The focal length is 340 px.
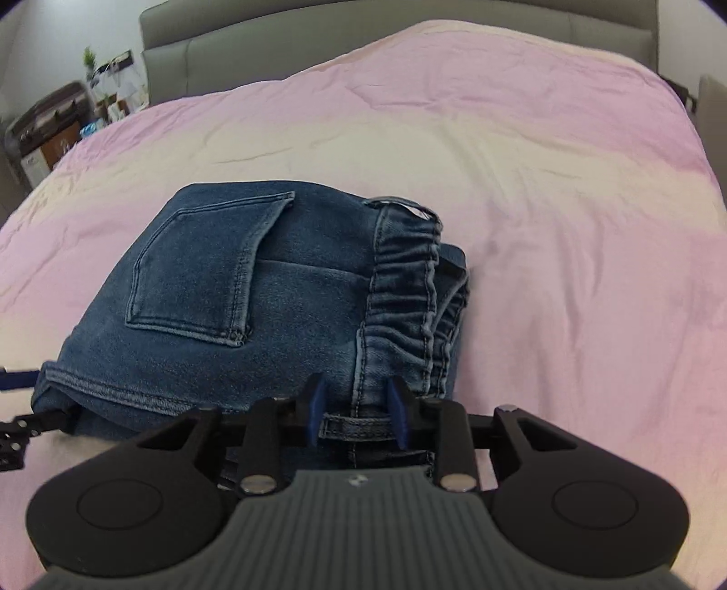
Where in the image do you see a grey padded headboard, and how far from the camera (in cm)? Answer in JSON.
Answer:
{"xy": [363, 41], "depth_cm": 71.7}

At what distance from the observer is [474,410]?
183 millimetres

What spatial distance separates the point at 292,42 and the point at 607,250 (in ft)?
3.221

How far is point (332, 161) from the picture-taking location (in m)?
0.385

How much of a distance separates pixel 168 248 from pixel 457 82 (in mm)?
540

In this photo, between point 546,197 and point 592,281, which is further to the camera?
point 546,197

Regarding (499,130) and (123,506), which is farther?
(499,130)

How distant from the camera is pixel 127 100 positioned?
1.136 meters

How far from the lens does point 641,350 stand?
182 millimetres

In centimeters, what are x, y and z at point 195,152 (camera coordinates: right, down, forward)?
(-28.1, -25.7, 48.5)

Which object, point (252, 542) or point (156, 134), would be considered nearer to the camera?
point (252, 542)

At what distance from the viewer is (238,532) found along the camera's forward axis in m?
0.043

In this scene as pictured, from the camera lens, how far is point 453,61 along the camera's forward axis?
1.673ft

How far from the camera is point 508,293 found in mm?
234

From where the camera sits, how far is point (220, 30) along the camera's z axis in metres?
0.787

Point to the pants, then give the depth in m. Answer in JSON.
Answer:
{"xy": [204, 295], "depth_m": 0.168}

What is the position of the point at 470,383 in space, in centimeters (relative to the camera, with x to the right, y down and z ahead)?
(6.7, 4.8, 19.5)

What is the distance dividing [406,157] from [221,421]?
1.204 feet
